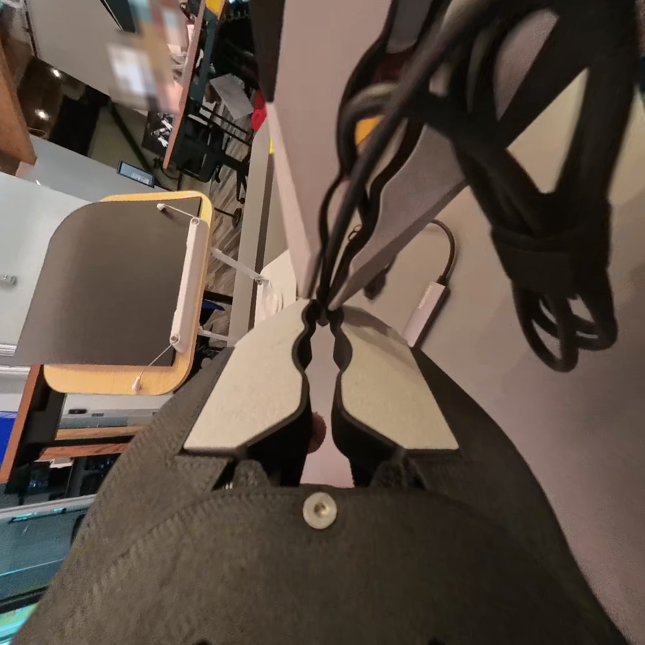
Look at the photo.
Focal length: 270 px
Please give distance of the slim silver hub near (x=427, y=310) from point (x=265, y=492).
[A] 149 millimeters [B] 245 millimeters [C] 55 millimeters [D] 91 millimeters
[B]

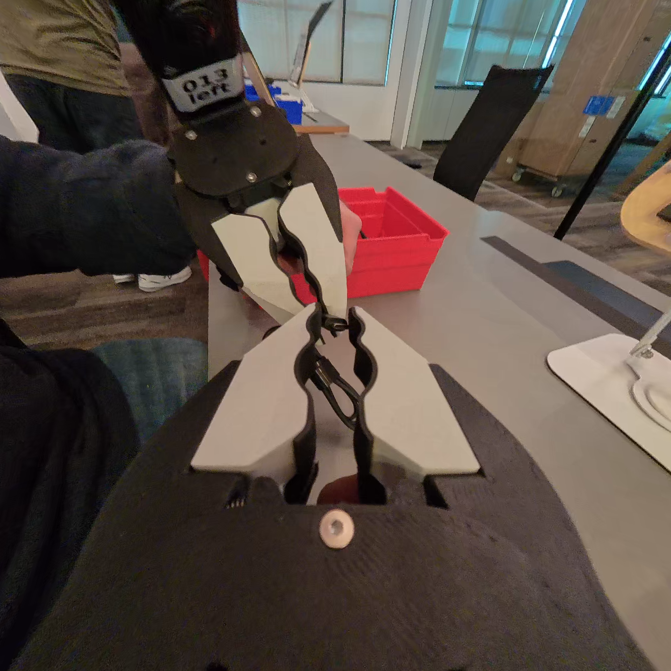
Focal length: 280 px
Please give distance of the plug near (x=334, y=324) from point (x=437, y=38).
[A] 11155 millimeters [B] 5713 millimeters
[B]

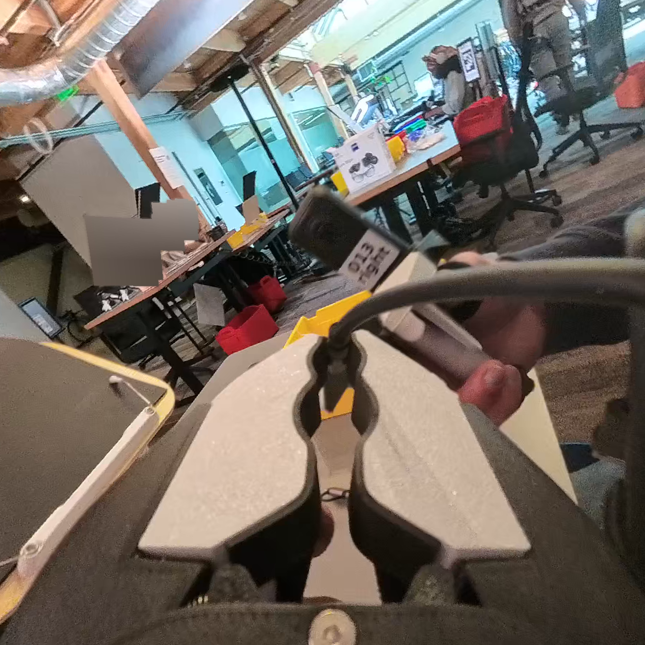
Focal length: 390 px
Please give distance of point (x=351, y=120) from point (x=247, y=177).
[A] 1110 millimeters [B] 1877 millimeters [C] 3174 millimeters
[A]

